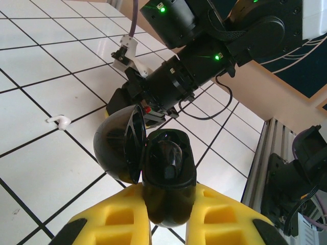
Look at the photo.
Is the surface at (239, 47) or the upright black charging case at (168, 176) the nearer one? The upright black charging case at (168, 176).
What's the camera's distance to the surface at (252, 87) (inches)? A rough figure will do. 26 in.
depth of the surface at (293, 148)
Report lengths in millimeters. 390 mm.
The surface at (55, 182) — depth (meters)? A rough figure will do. 0.25 m.
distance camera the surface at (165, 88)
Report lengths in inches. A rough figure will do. 10 in.
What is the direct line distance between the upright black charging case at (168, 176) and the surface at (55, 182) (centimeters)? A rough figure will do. 23 cm.
